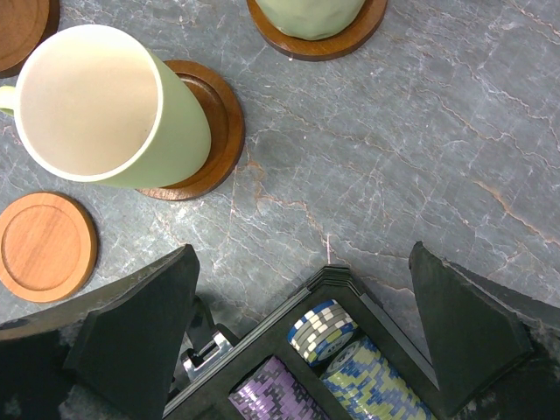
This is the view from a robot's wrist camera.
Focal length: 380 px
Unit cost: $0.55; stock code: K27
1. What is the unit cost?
$0.55
2. Measure pixel column 535, row 289 to the pale green cup near column 104, row 105, straight line. Round it.
13 inches.
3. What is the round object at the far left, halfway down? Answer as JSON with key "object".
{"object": "light wooden coaster"}
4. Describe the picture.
A pale green mug and round wooden coasters sit on a grey veined surface, with a black container of colourful patterned items between two dark gripper fingers below.
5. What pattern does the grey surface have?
marble-like veins
